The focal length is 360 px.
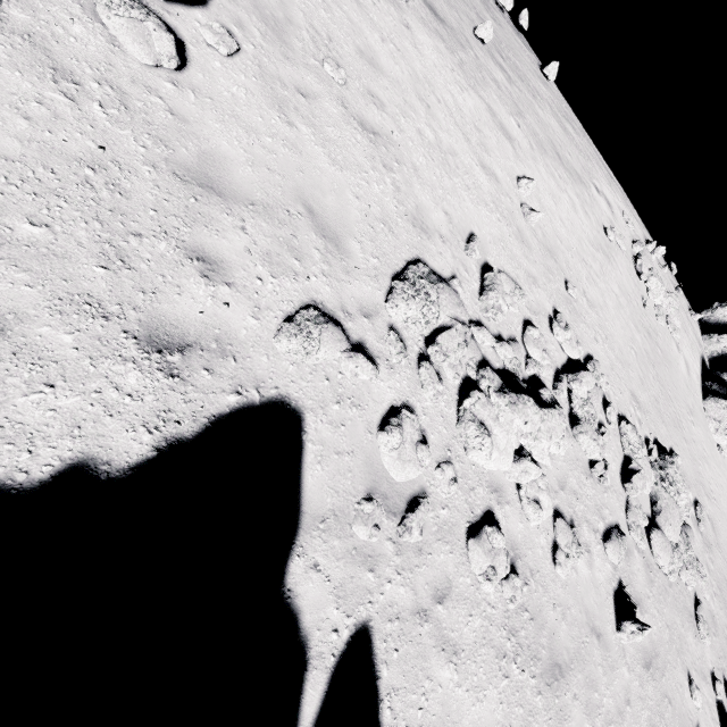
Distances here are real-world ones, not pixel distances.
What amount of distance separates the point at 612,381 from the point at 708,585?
290 inches

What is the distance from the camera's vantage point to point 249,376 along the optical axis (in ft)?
13.7

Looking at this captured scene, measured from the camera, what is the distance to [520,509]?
6727 millimetres

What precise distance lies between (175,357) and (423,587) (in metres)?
4.26

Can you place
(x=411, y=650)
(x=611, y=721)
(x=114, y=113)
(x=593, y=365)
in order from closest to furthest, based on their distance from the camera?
(x=114, y=113)
(x=411, y=650)
(x=611, y=721)
(x=593, y=365)

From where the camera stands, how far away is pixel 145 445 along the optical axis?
11.0 feet

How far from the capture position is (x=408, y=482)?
5211 mm

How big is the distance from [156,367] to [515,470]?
601cm

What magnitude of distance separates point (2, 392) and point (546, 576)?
8155 millimetres

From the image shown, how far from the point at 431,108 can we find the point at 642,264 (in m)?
13.2

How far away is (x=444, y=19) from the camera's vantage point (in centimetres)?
1198

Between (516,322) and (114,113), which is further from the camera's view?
(516,322)

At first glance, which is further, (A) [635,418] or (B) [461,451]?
(A) [635,418]

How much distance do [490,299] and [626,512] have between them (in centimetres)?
683

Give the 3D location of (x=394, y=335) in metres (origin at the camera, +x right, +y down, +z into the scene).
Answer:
(0.50, -0.44, 5.78)

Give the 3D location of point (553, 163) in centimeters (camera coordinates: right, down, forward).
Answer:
(730, -769, 1395)

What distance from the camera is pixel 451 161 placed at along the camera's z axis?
9.08 meters

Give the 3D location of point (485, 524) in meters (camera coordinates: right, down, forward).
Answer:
(1.97, 2.59, 5.86)

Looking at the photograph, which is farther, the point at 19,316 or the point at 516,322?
the point at 516,322

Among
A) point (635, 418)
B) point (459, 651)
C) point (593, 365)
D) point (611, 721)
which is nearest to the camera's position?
point (459, 651)

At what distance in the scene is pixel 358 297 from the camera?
223 inches

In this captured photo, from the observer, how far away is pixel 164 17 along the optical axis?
16.3 feet

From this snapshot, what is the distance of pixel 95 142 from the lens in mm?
3877
